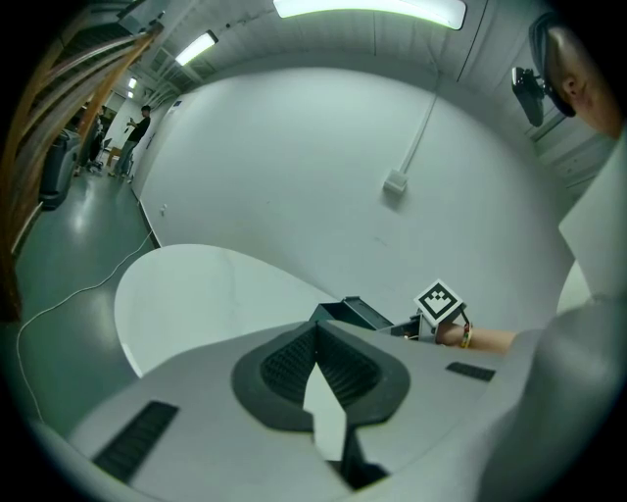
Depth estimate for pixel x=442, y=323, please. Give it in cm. Around 18.2 centimeters.
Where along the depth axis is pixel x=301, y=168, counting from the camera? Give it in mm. It's 708 millimeters away.
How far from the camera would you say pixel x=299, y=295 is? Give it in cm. I'd estimate 47.1 centimeters.
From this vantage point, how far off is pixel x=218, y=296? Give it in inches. Somewhere near 10.2 inches.
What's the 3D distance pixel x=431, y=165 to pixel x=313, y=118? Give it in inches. Close to 27.7 inches.
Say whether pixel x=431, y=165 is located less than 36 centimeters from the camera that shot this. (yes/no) No.
